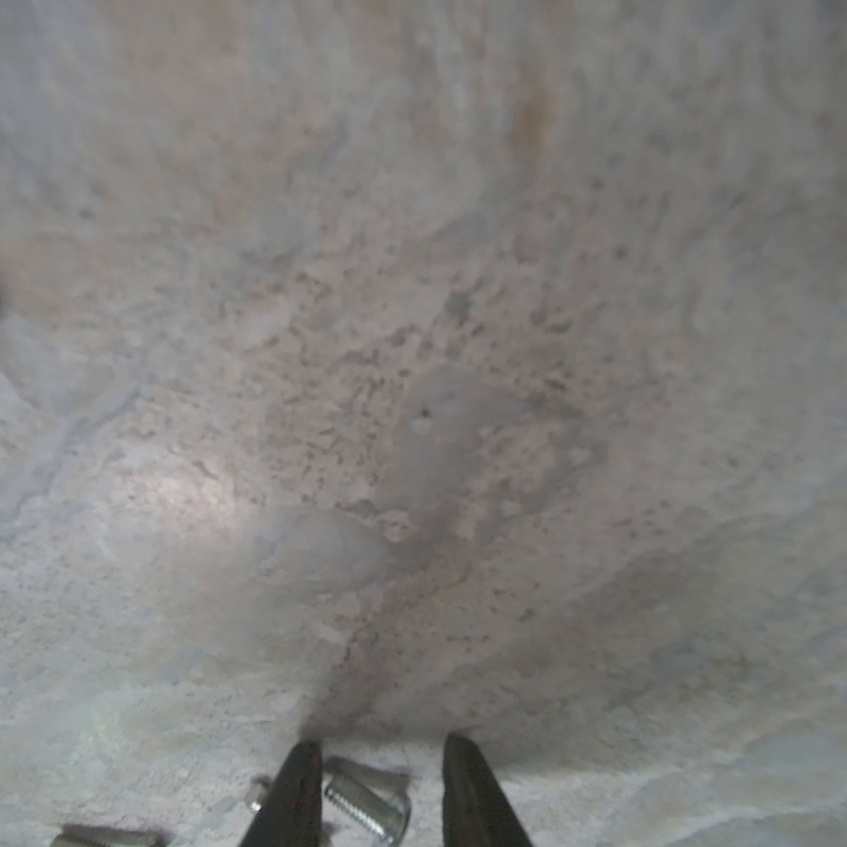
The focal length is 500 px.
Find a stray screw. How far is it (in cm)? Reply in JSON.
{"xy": [381, 813], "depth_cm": 9.9}
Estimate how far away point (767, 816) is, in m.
0.100
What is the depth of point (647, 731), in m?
0.091
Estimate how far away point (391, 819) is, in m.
0.100
